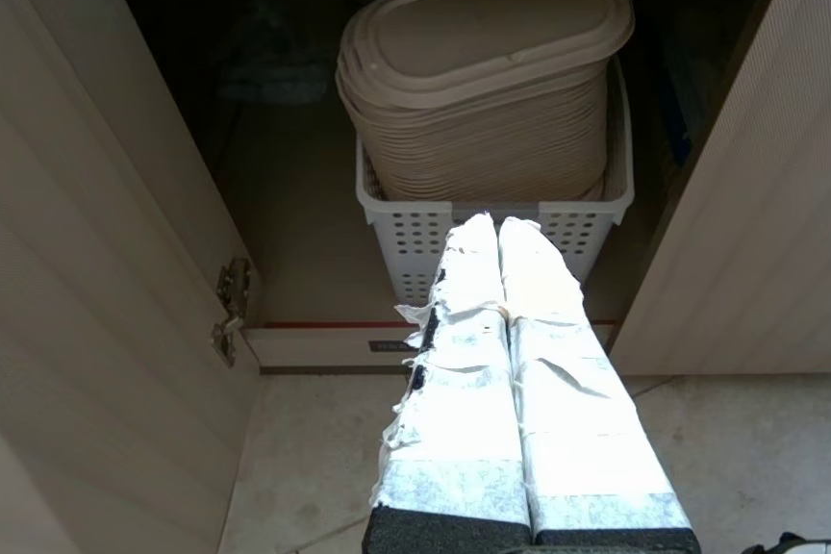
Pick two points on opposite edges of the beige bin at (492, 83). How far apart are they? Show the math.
Physical span ~ 23.1 cm
Edges: (338, 83), (606, 83)
Span in the image = 606 - 338 = 268 px
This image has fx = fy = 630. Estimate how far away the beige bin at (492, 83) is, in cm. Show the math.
Distance from the camera = focal length * physical span / span in the image = 630 * 23.1 / 268 = 54.3 cm
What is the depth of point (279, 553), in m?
0.666
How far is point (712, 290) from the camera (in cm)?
56.3
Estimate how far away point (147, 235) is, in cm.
47.0
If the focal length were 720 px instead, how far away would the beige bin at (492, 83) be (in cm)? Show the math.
Distance from the camera = focal length * physical span / span in the image = 720 * 23.1 / 268 = 62.1 cm
